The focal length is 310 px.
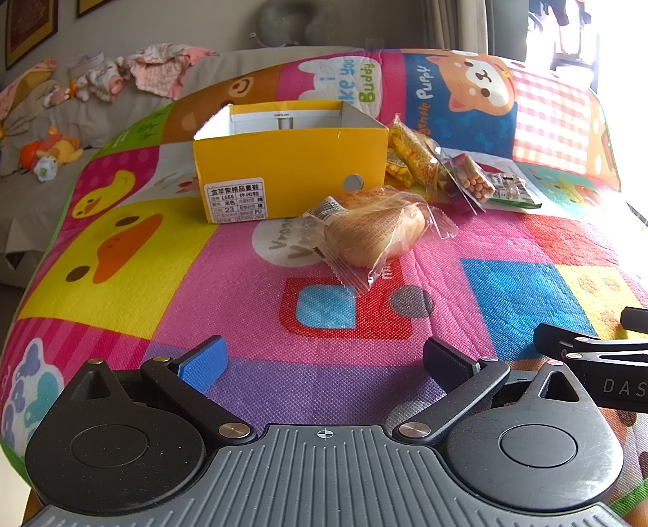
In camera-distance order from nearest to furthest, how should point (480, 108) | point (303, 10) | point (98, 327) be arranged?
point (98, 327) → point (480, 108) → point (303, 10)

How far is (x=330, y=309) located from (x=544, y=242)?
0.243 metres

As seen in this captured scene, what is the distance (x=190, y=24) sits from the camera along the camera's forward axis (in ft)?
3.126

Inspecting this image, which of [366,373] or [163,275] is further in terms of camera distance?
[163,275]

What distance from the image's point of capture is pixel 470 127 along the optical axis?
43.4 cm

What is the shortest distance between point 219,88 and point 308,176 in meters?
0.341

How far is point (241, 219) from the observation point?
27.1 cm

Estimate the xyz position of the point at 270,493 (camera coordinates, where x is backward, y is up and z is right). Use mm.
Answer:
(-42, -41, -10)

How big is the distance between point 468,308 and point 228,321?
16.4cm

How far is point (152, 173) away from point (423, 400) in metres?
0.439

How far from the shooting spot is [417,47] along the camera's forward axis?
832 mm

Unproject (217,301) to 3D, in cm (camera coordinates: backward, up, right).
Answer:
(-20.0, -2.6, -7.4)

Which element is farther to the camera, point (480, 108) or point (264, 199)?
point (480, 108)

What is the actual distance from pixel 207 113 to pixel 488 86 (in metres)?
0.486

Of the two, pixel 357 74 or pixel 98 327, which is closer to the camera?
pixel 98 327

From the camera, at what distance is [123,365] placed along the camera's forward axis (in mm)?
155

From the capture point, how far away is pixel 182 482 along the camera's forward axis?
4.2cm

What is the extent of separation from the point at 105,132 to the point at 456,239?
56.93 inches

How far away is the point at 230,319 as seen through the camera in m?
0.189

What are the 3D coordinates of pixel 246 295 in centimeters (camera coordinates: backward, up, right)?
(-20.4, -2.2, -5.3)

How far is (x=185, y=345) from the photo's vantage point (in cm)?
17.1

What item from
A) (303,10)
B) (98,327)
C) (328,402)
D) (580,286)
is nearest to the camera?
(328,402)

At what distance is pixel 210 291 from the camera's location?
0.207 m
